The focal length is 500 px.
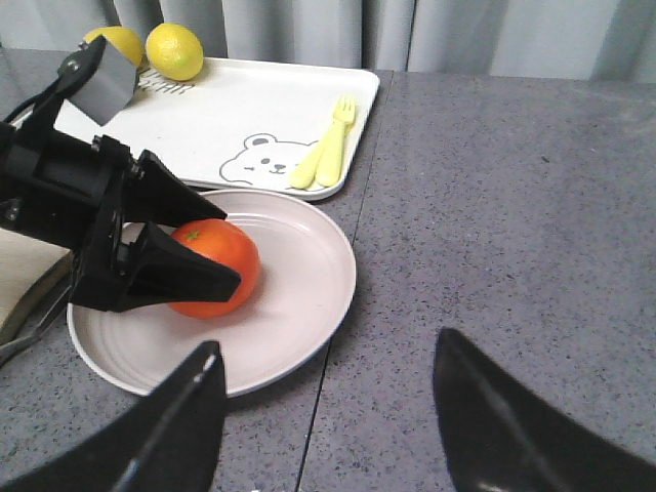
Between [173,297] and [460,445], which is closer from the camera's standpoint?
[460,445]

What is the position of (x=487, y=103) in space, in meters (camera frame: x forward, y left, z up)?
(0.582, -0.180, 0.152)

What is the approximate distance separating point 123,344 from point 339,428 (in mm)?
153

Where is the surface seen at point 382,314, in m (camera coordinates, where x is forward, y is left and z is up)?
(0.354, -0.036, -0.056)

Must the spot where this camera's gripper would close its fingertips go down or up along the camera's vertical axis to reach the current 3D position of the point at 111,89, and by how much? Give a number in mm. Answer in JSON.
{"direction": "up", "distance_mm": 111}

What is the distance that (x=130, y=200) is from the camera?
33.7 centimetres

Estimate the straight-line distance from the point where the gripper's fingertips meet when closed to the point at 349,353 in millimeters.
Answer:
218

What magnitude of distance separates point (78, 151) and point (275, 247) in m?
0.163

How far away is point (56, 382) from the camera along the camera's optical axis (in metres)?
0.323

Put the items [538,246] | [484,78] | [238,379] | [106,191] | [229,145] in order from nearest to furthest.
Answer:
[106,191] → [238,379] → [538,246] → [229,145] → [484,78]

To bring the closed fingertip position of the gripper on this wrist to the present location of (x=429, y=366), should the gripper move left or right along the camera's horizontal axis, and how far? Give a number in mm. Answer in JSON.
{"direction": "right", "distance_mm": 62}

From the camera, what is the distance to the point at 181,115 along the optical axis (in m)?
0.583

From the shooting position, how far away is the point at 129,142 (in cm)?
54.1

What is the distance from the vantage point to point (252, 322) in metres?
0.350

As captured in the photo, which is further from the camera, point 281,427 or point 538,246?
point 538,246

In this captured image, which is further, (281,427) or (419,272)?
(419,272)

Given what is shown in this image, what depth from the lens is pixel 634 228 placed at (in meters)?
0.409

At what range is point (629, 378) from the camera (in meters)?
0.306

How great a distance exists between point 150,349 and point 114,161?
125mm

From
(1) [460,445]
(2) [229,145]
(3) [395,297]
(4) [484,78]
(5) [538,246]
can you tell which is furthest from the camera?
(4) [484,78]

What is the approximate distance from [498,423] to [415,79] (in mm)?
615

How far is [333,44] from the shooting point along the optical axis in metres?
0.666

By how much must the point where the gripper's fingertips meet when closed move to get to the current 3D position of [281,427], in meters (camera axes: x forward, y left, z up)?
(0.176, 0.030, -0.080)

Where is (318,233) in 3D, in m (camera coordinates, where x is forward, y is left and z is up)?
(0.396, 0.010, 0.002)

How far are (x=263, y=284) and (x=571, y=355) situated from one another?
0.702 feet

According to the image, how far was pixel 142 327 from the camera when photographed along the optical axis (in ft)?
1.148

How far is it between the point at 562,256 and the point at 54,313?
37.6 cm
